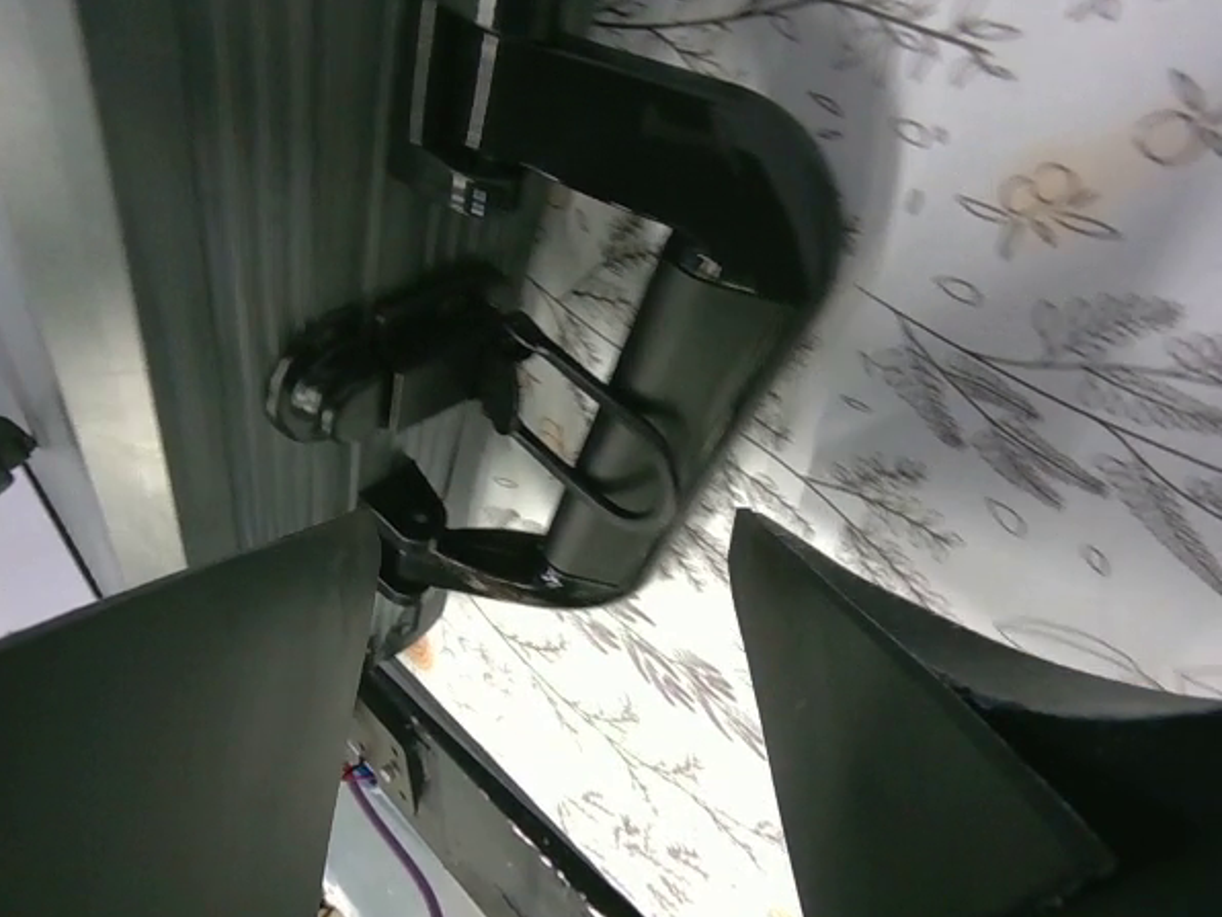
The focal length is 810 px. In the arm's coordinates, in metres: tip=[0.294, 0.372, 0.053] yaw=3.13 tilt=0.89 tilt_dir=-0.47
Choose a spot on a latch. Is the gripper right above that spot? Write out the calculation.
Latch: at (509, 97)
Where the gripper would land: (615, 496)
Gap right in the image ≈ -0.001 m
Gap up in the image ≈ 0.075 m
Image right, in the arm's axes = (cos(yaw), sin(yaw)) = (cos(3.13), sin(3.13)) = (-1.000, 0.012)
Image up, in the arm's axes = (-sin(yaw), cos(yaw)) = (-0.012, -1.000)
Move = gap right × image right + gap up × image up = -0.001 × (-1.000, 0.012) + 0.075 × (-0.012, -1.000) = (0.000, -0.075) m
Target = tip + move = (0.294, 0.372) + (0.000, -0.075) = (0.294, 0.297) m
Length of the move = √(0.000² + (-0.075)²) = 0.075 m
Lined up (within 0.02 m)? 0.075 ≥ 0.02, so no
